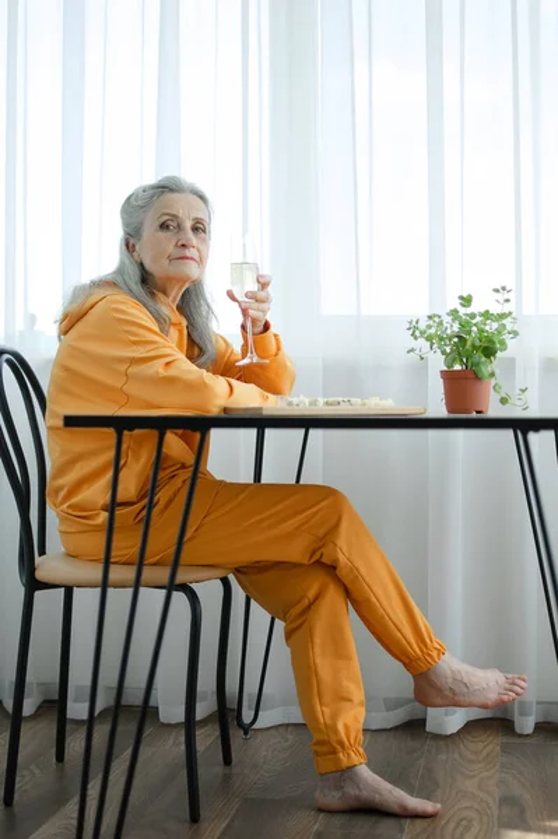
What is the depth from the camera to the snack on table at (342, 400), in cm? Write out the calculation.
Edge pixels: (278, 401), (393, 403)
True size parallel to the image plane ≈ 19.9 cm
Size in the image = √((393 - 278)² + (403 - 401)²) = 115 px
Focal length ≈ 1080 px
Distance = focal length · true size / size in the image = 1080 · 19.9 / 115 = 186.9 cm
